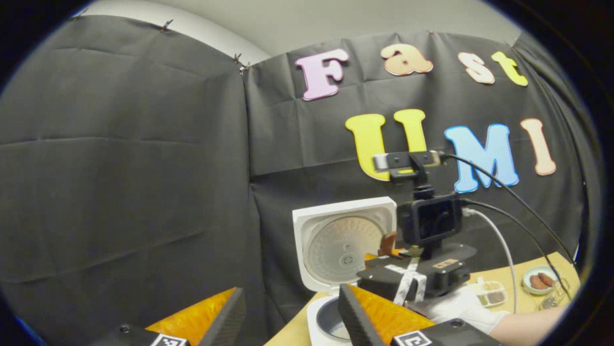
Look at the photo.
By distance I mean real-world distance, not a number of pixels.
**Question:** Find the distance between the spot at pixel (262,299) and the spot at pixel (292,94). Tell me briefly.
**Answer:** I'd say 1264mm.

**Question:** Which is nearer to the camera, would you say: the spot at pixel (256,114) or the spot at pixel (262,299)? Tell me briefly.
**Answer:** That would be the spot at pixel (262,299).

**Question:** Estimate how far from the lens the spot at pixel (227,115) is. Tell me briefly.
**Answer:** About 1035mm.

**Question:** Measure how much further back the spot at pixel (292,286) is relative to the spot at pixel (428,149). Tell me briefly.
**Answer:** About 191mm.

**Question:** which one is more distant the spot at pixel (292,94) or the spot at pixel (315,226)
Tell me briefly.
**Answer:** The spot at pixel (292,94) lies farther out.

